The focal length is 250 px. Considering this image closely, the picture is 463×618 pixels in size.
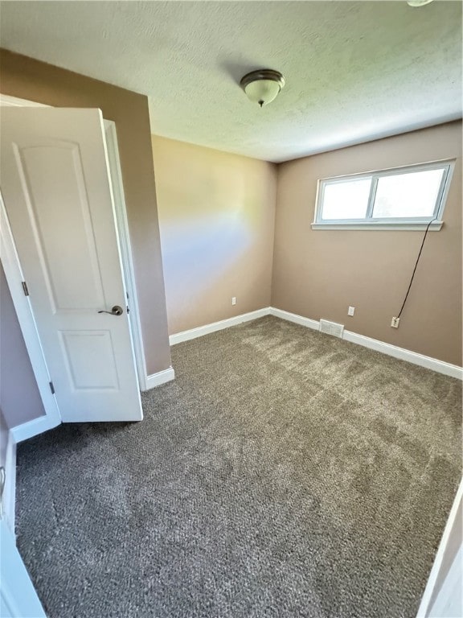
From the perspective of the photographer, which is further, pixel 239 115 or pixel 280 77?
pixel 239 115

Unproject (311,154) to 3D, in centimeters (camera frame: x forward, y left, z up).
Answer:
(318, -100, 194)

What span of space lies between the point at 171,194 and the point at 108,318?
1.75 m

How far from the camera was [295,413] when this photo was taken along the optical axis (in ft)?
6.73

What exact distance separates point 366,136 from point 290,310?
2283 millimetres

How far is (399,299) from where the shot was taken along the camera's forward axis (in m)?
2.79

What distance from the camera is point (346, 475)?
1547 mm

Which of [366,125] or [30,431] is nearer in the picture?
[30,431]

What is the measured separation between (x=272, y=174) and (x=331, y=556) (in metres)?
3.94

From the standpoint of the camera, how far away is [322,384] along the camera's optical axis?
243cm

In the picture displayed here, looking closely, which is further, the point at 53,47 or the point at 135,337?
the point at 135,337

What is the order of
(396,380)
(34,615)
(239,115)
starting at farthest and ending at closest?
1. (396,380)
2. (239,115)
3. (34,615)

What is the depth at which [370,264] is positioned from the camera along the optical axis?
295 cm

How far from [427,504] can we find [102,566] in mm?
1676

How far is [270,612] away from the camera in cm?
100

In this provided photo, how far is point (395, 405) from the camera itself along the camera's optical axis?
7.06 ft

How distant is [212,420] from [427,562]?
1.36m

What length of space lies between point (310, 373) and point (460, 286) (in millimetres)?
1622

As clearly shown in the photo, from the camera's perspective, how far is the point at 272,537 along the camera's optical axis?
4.07 feet

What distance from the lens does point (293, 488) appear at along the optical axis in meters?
1.47

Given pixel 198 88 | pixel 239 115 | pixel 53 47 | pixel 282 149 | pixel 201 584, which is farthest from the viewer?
pixel 282 149

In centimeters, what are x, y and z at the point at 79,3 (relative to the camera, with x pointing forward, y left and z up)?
(105, 63, 127)

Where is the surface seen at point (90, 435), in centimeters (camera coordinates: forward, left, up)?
(184, 103, -92)
